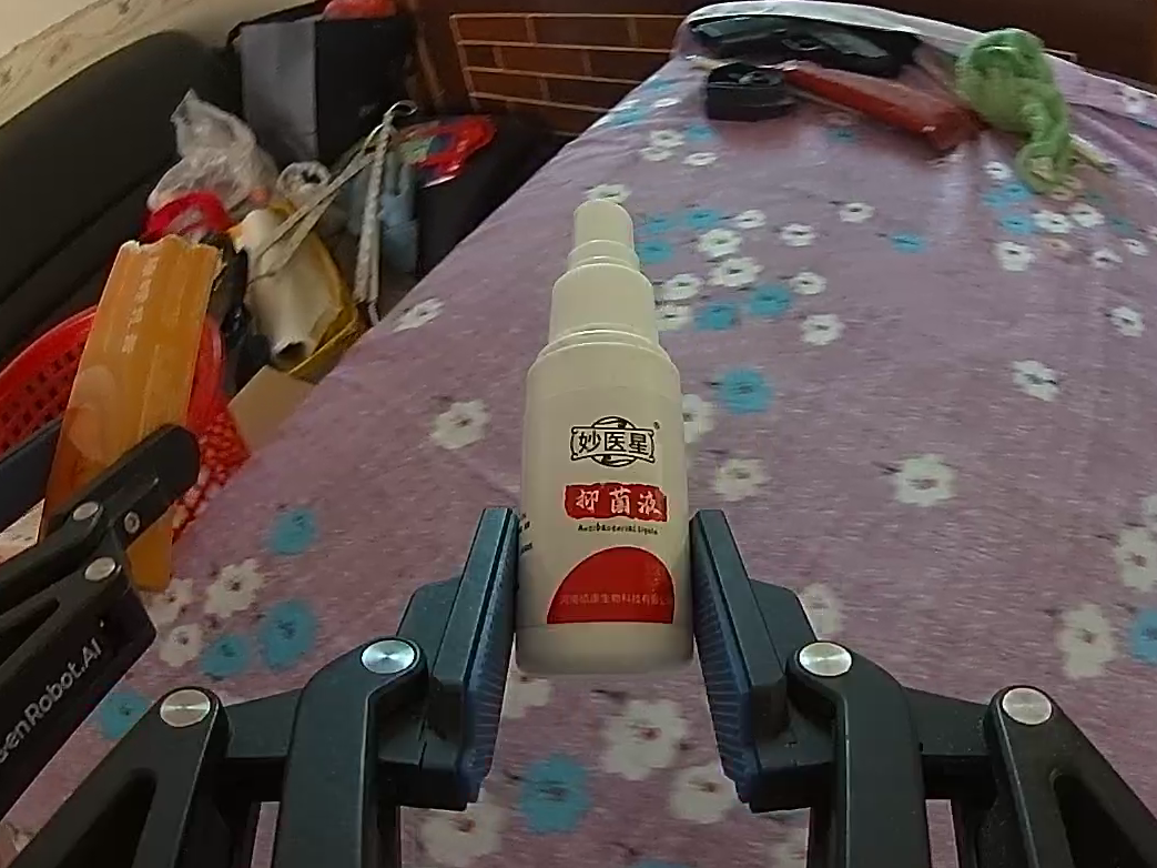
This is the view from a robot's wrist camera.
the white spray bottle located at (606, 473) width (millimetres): 28
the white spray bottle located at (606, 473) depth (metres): 0.11
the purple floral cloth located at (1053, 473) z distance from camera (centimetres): 22
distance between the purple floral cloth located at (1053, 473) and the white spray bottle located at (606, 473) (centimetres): 20
